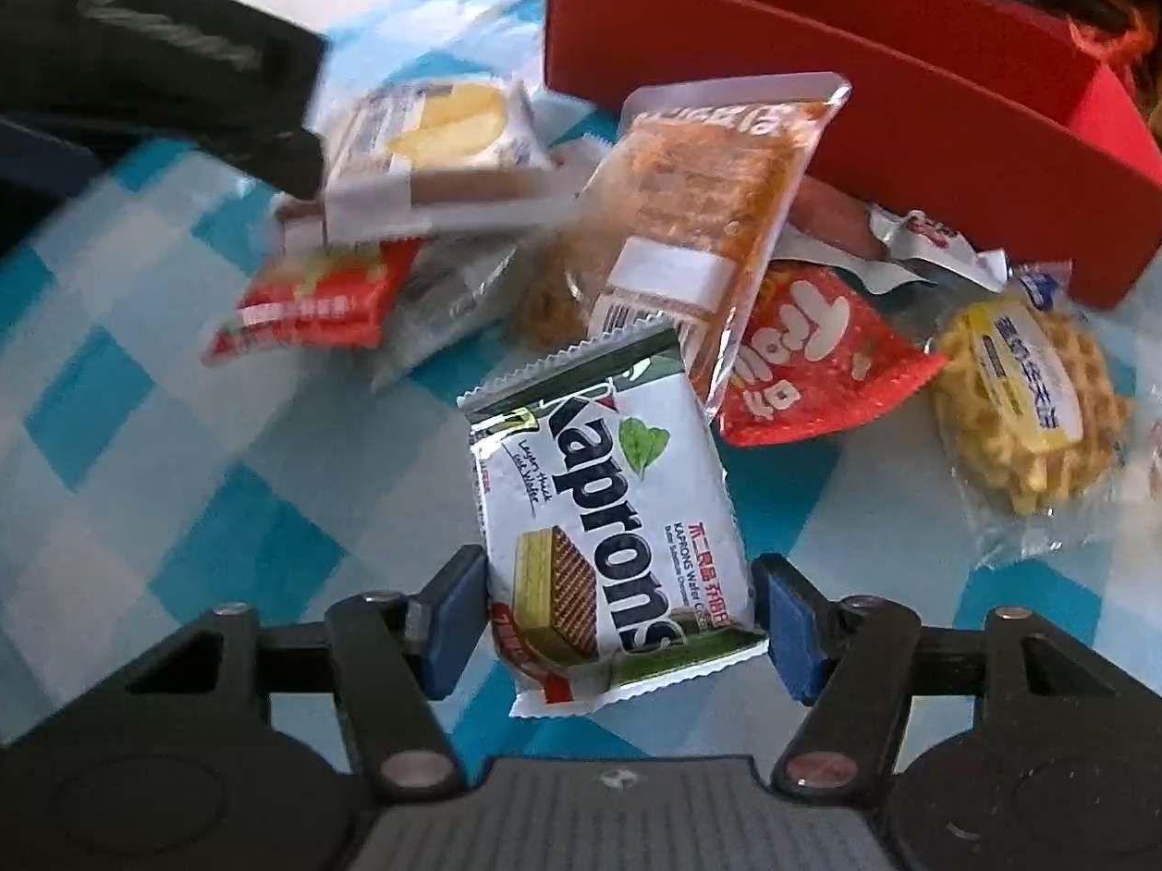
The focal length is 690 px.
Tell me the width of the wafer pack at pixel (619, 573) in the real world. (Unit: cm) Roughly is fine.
5
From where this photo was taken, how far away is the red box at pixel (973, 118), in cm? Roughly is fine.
22
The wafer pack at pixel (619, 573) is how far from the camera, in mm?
124
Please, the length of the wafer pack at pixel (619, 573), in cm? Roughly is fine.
7
